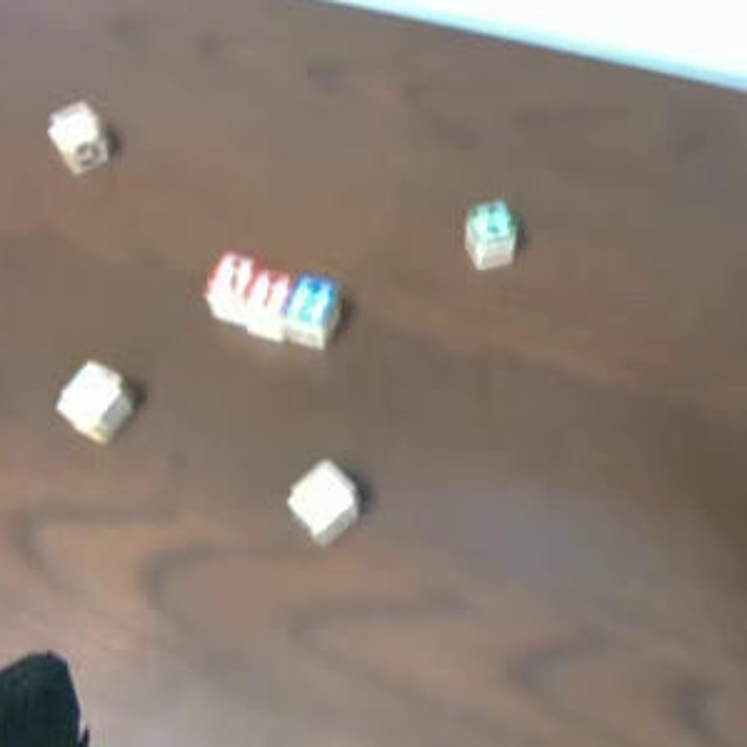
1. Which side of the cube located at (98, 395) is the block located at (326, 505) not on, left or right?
left
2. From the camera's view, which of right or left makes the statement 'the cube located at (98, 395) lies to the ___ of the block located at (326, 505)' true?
left
